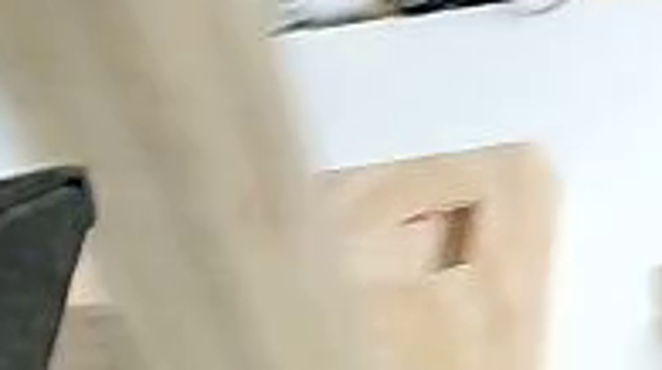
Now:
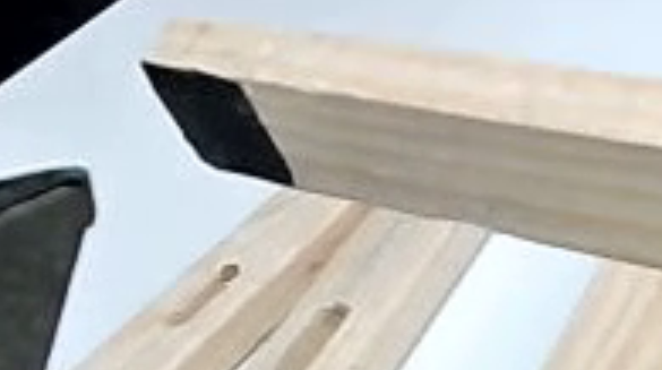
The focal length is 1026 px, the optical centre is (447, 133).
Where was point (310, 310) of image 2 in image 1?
out of view
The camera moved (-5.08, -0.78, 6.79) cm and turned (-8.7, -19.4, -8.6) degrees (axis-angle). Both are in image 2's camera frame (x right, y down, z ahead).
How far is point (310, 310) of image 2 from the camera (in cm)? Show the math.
In image 1: out of view, so can't triangulate
Estimated depth ≈ 30.9 cm
